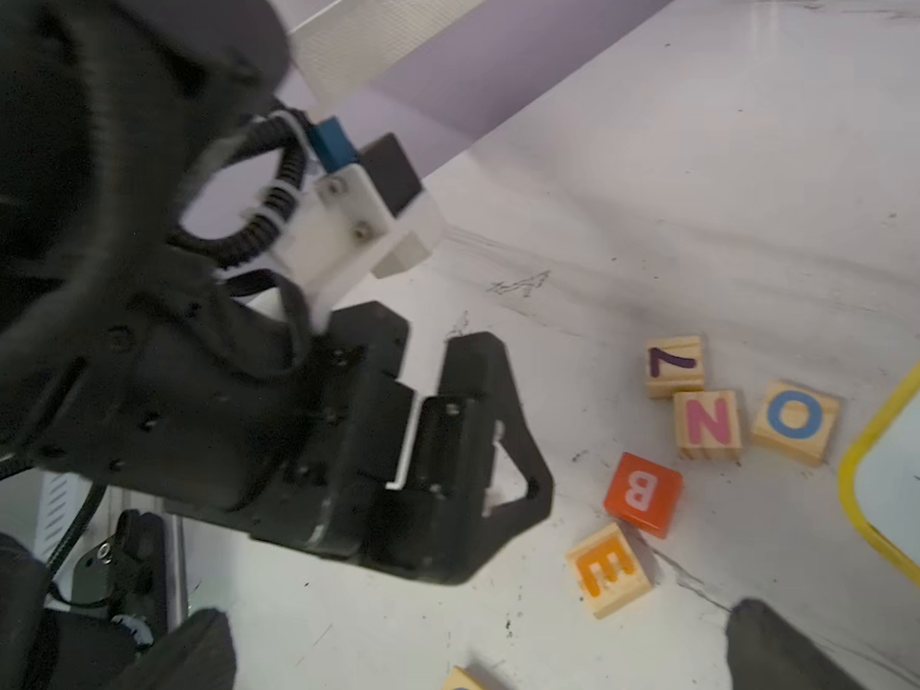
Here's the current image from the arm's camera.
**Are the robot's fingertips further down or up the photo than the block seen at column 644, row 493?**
down

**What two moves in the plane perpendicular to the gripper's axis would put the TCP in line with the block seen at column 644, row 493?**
right by 3.3 in, then down by 3.7 in

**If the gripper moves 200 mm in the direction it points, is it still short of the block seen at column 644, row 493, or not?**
no

